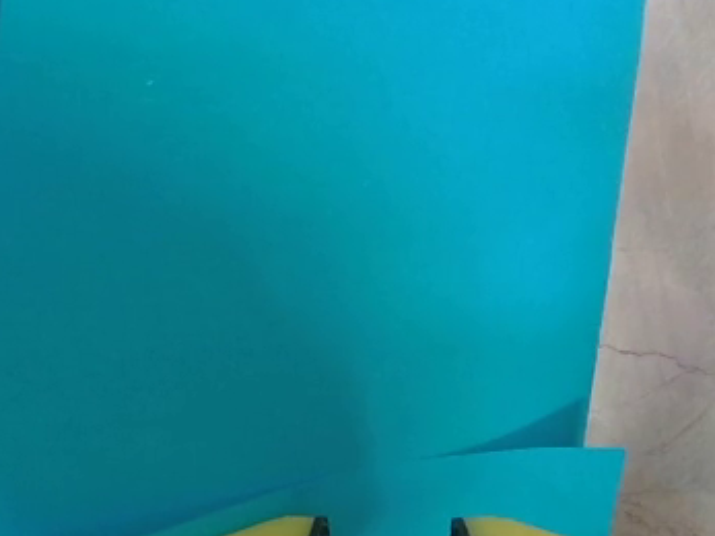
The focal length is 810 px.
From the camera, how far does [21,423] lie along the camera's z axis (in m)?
0.073

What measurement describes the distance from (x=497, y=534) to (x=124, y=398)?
40 millimetres

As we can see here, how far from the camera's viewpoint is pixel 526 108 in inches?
4.43

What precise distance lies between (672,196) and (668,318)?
0.073ft

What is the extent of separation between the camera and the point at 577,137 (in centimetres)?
12.1

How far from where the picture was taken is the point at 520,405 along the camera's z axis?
0.119 metres

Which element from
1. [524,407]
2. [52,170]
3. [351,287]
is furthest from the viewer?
[524,407]

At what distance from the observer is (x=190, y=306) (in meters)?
0.083

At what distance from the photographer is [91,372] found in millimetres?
77

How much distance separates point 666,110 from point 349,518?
0.087 m

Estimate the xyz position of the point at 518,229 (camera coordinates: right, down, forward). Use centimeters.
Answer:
(2.3, -0.5, 11.4)

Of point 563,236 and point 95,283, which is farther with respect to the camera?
point 563,236

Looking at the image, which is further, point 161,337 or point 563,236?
point 563,236

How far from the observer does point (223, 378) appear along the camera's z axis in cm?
8.6

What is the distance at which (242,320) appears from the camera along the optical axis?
0.087 metres

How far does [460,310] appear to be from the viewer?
108 mm

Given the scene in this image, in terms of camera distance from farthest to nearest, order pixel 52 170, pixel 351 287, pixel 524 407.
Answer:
pixel 524 407
pixel 351 287
pixel 52 170

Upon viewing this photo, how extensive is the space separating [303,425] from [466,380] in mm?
27

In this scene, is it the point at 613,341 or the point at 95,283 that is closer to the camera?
the point at 95,283

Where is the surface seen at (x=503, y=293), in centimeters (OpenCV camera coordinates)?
(2.1, 0.4, 11.4)

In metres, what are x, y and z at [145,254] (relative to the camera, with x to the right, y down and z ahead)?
(-0.020, -0.001, 0.079)

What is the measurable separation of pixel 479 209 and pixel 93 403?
0.183 feet

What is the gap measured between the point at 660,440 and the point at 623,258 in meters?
0.039
